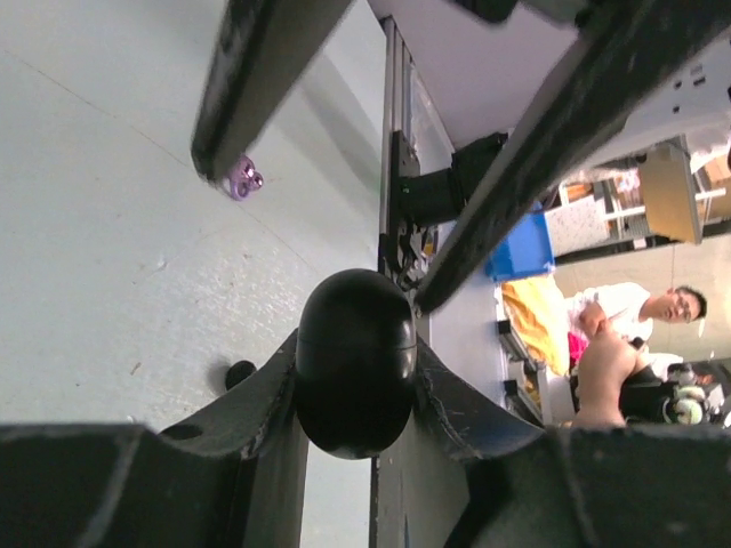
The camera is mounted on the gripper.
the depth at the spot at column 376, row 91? roughly 60.4 centimeters
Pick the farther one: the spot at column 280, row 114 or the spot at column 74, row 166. the spot at column 280, row 114
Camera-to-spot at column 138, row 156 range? roughly 25.2 centimeters
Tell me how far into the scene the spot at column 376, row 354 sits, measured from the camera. roughly 9.1 centimeters
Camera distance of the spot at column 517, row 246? roughly 110.9 centimeters
